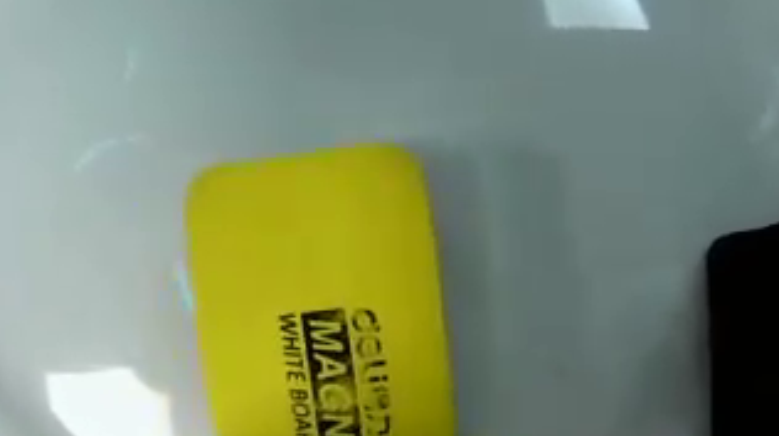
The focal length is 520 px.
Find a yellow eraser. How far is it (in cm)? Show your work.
Pixel: (311, 245)
Edge pixels: (212, 414), (450, 386)
Apparent size = sqrt((450 - 212)^2 + (414 - 386)^2) = 240 px
Actual size: about 4.6 cm
Depth = focal length * actual size / apparent size = 520 * 4.6 / 240 = 10.0 cm
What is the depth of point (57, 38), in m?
0.137
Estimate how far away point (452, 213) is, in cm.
12.9
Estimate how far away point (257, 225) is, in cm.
9.8
